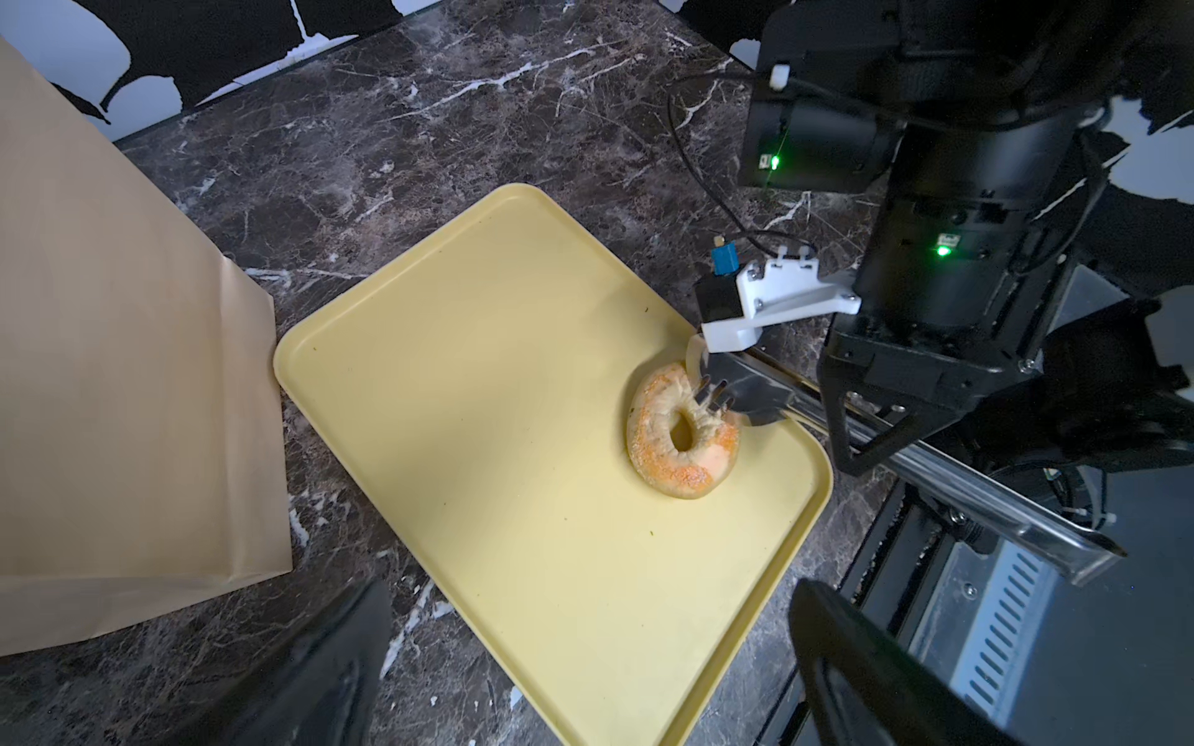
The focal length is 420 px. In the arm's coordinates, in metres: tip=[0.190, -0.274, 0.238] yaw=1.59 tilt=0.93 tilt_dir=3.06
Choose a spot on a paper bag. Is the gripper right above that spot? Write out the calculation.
Paper bag: at (143, 464)
Spot straight below the gripper: (548, 587)
Gap right in the picture ≈ -0.195 m
Gap up in the picture ≈ 0.050 m
Picture right, in the arm's axes = (cos(yaw), sin(yaw)) = (cos(1.59), sin(1.59)) = (-0.019, 1.000)
Picture up, in the arm's axes = (-sin(yaw), cos(yaw)) = (-1.000, -0.019)
Move = gap right · picture right + gap up · picture up = -0.195 · (-0.019, 1.000) + 0.050 · (-1.000, -0.019) = (-0.046, -0.196) m
Target = tip + move = (0.190, -0.274) + (-0.046, -0.196) = (0.144, -0.470) m
Distance to move = √((-0.046)² + (-0.196)²) = 0.201 m
Lined up (within 0.02 m)? 0.201 ≥ 0.02, so no
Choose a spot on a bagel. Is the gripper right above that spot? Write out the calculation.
Bagel: at (686, 472)
Spot straight below the gripper: (548, 587)
Gap right in the picture ≈ 0.098 m
Gap up in the picture ≈ 0.071 m
Picture right, in the arm's axes = (cos(yaw), sin(yaw)) = (cos(1.59), sin(1.59)) = (-0.019, 1.000)
Picture up, in the arm's axes = (-sin(yaw), cos(yaw)) = (-1.000, -0.019)
Move = gap right · picture right + gap up · picture up = 0.098 · (-0.019, 1.000) + 0.071 · (-1.000, -0.019) = (-0.073, 0.097) m
Target = tip + move = (0.190, -0.274) + (-0.073, 0.097) = (0.117, -0.177) m
Distance to move = √((-0.073)² + 0.097²) = 0.121 m
Lined up (within 0.02 m)? 0.121 ≥ 0.02, so no
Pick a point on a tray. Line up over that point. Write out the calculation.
Tray: at (462, 377)
Spot straight below the gripper: (548, 587)
Gap right in the picture ≈ -0.075 m
Gap up in the picture ≈ 0.144 m
Picture right, in the arm's axes = (cos(yaw), sin(yaw)) = (cos(1.59), sin(1.59)) = (-0.019, 1.000)
Picture up, in the arm's axes = (-sin(yaw), cos(yaw)) = (-1.000, -0.019)
Move = gap right · picture right + gap up · picture up = -0.075 · (-0.019, 1.000) + 0.144 · (-1.000, -0.019) = (-0.143, -0.078) m
Target = tip + move = (0.190, -0.274) + (-0.143, -0.078) = (0.047, -0.352) m
Distance to move = √((-0.143)² + (-0.078)²) = 0.163 m
Lined up already (within 0.02 m)? 0.163 ≥ 0.02, so no
